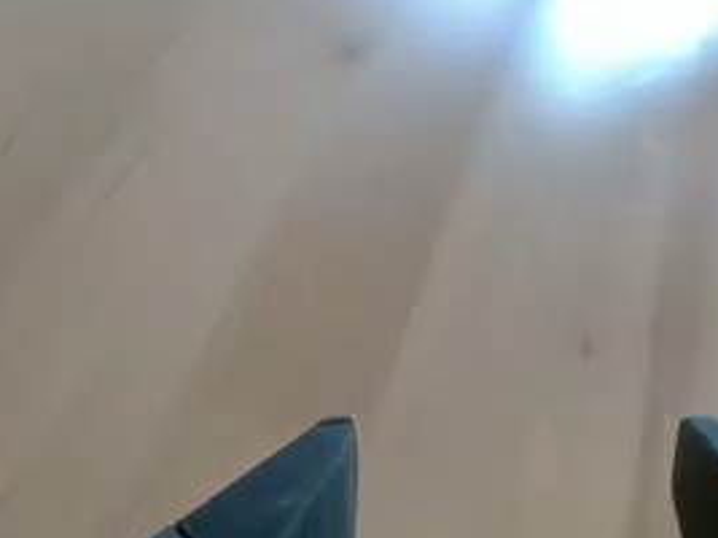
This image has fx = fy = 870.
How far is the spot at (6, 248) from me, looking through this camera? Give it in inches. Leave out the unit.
7.5
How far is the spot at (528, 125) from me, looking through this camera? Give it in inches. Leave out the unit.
12.4
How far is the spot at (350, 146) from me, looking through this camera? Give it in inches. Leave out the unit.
10.2
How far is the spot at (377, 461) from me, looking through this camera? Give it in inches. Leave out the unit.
8.7
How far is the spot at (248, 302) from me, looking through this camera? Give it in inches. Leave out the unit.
8.6
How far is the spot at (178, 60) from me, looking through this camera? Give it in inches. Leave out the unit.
9.3
